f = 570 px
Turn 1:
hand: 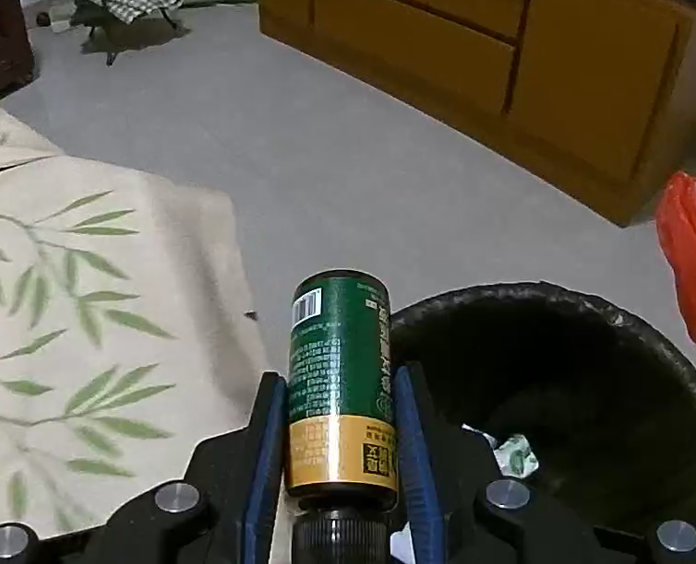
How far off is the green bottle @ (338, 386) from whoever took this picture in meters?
The depth of the green bottle @ (338, 386) is 0.112 meters.
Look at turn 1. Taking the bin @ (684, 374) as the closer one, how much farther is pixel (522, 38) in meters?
The difference in camera distance, pixel (522, 38) minus the bin @ (684, 374), is 0.793 meters.
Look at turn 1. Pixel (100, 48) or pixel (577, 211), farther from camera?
From the camera's viewpoint, the farther of pixel (100, 48) and pixel (577, 211) is pixel (100, 48).
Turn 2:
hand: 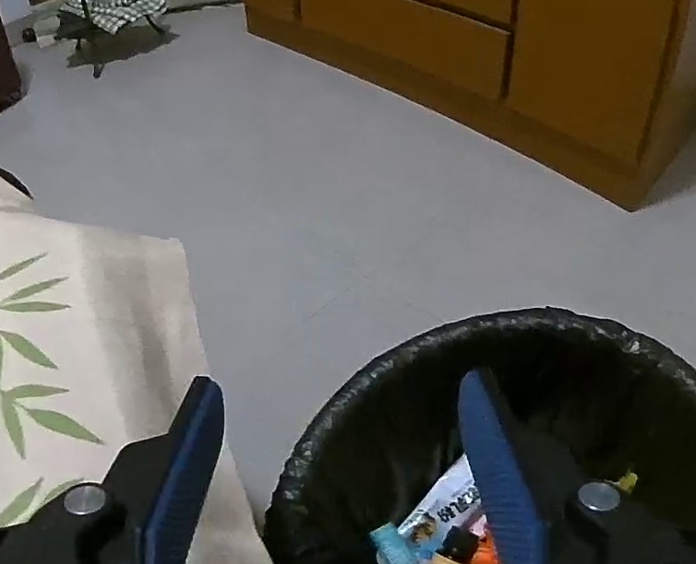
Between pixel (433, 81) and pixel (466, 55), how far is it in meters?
The segment joining pixel (466, 55) and pixel (433, 81) has a length of 0.147 meters.
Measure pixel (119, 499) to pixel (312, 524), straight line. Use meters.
The segment joining pixel (119, 499) and pixel (312, 524) has a length of 0.198 meters.
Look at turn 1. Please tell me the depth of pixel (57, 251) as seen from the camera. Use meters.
Measured from the camera, pixel (57, 251) is 0.212 meters away.
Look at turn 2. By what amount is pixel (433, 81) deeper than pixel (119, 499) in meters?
The camera's distance to pixel (433, 81) is greater than its distance to pixel (119, 499) by 1.232 meters.
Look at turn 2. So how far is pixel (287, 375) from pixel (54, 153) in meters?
Pixel (287, 375) and pixel (54, 153) are 0.965 meters apart.
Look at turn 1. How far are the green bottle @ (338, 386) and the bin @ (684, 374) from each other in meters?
A straight line from the green bottle @ (338, 386) to the bin @ (684, 374) would be 0.275 meters long.
